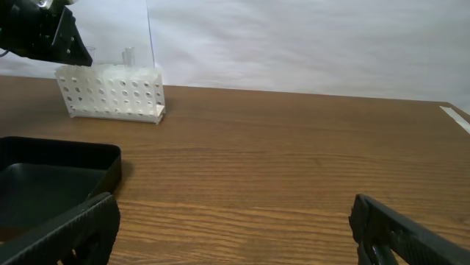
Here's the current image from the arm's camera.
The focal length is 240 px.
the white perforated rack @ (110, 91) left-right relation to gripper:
left
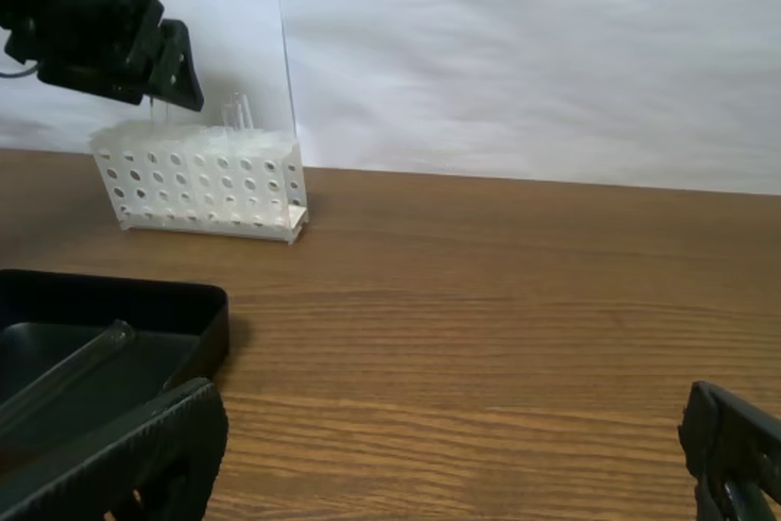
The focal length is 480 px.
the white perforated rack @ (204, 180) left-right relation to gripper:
left
